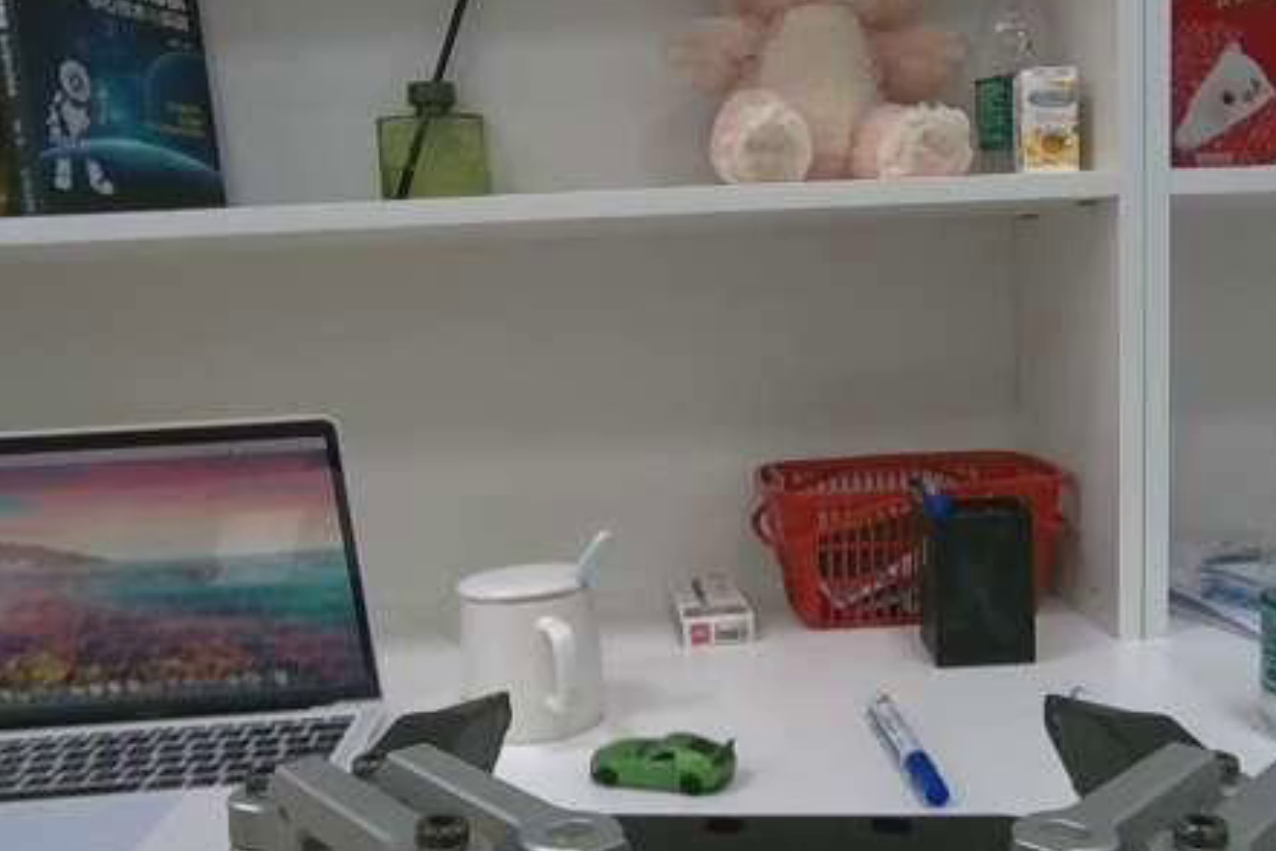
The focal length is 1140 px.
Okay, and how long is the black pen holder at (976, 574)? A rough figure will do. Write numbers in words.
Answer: Eleven centimetres
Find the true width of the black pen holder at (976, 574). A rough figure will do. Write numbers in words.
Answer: Eight centimetres
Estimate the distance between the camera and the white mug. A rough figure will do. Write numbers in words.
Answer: Sixty-nine centimetres
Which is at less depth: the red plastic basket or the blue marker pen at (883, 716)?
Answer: The blue marker pen
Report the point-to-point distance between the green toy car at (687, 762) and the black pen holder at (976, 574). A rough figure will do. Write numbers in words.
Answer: Twenty-eight centimetres
